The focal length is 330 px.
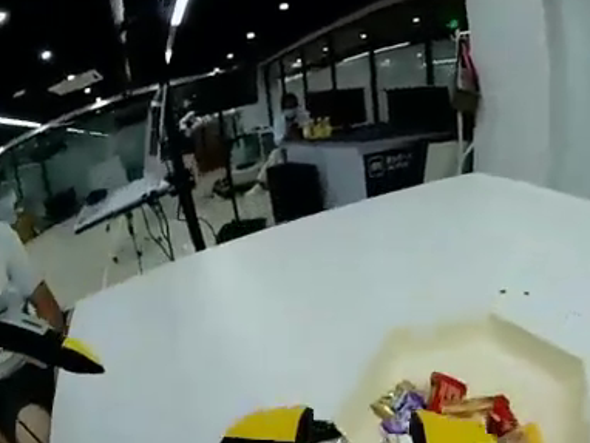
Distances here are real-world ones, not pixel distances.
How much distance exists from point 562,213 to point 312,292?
61.0 cm

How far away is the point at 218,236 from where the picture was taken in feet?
10.147

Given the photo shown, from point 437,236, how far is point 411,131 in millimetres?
2148

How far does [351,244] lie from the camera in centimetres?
57.9

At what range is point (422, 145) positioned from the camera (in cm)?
228.8

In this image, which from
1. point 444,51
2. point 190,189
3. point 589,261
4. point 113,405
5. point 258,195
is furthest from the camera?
point 258,195

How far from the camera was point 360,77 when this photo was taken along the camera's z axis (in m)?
4.164

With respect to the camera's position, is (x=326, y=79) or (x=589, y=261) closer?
(x=589, y=261)

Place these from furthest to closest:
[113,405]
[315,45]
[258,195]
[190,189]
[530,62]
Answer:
1. [315,45]
2. [258,195]
3. [530,62]
4. [190,189]
5. [113,405]

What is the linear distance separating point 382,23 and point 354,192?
2688 mm

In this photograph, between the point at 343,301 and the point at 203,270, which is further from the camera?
the point at 203,270

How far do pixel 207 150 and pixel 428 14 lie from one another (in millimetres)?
3402

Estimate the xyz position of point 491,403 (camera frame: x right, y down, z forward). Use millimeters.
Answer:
(146, 137, 186)

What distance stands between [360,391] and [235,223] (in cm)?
298.2

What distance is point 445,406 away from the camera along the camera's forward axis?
0.196m

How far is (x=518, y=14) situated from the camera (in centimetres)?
159.0

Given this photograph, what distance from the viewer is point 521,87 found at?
178.7cm

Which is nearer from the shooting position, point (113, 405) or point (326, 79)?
point (113, 405)

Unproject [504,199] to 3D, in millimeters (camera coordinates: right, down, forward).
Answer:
(516, -68, 696)

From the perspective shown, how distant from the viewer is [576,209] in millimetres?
587

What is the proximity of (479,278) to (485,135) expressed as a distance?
2.286 metres

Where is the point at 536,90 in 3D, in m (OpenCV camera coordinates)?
(1.606, -1.000, 1.690)

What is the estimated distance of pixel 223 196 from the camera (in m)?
4.561
